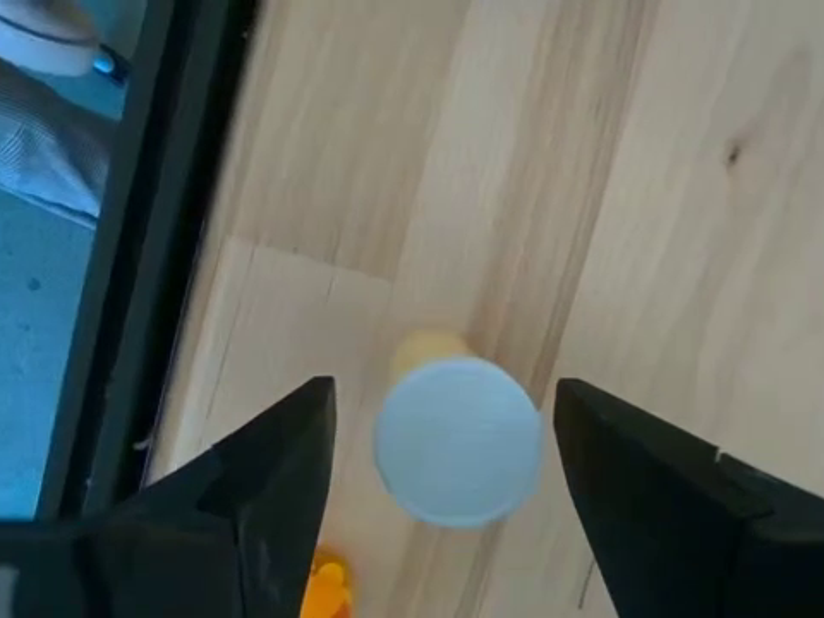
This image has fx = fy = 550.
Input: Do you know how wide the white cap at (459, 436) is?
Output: Best guess: 1.1 inches.
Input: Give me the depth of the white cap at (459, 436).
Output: Looks like 3.5 inches.
